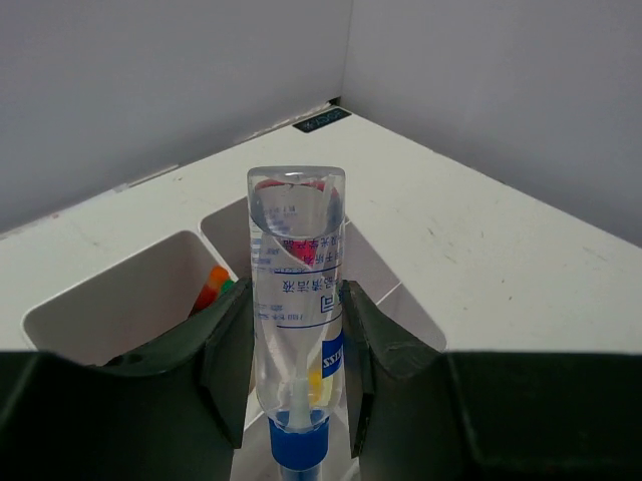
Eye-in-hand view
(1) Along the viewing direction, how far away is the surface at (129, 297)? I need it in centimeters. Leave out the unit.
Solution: 21.8
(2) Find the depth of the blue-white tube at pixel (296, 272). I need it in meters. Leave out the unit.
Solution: 0.123
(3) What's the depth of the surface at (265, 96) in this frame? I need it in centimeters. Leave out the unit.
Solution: 59.5
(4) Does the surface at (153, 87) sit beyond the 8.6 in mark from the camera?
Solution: yes
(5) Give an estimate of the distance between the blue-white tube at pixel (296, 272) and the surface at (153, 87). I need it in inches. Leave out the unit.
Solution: 16.9
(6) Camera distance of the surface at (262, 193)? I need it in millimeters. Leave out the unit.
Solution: 120
